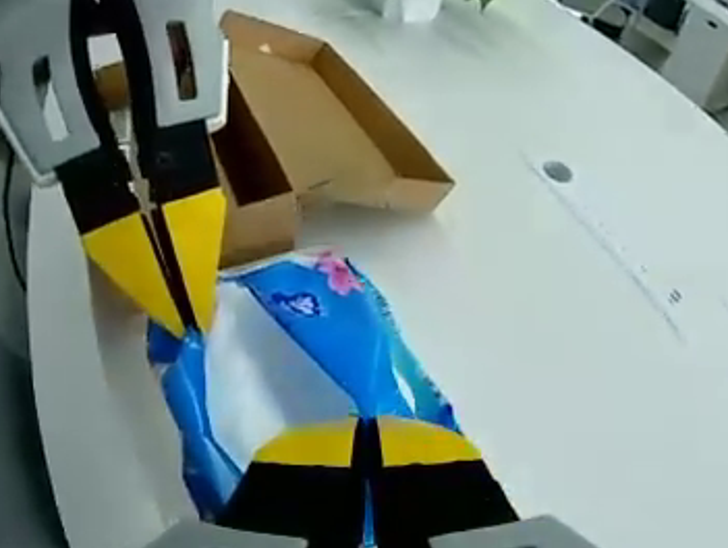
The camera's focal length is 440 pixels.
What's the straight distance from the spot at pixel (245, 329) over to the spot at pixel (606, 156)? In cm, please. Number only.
56.4
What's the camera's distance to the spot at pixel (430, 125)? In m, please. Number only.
0.518
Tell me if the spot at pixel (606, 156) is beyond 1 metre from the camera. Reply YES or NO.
NO.
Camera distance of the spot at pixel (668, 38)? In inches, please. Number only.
119.5
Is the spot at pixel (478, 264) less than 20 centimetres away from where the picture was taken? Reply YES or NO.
NO.
